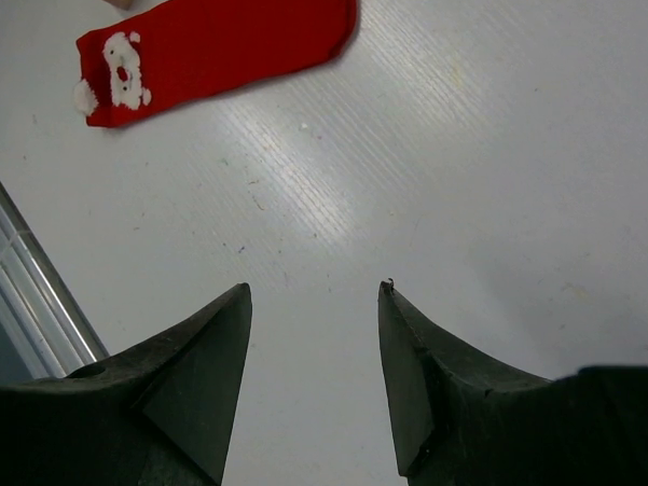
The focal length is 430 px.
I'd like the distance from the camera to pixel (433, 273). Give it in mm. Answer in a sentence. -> Pixel (433, 273) has a depth from the camera of 268 millimetres.
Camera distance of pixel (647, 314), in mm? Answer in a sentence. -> Pixel (647, 314) sits 224 millimetres from the camera.
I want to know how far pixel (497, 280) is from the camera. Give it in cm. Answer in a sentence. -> In this image, the depth of pixel (497, 280) is roughly 25.3 centimetres.
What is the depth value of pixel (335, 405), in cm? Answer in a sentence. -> Pixel (335, 405) sits 30.3 centimetres from the camera.
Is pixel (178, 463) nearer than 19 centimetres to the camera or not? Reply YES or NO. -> YES
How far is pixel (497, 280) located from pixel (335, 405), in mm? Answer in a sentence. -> A straight line from pixel (497, 280) to pixel (335, 405) would be 143 millimetres long.
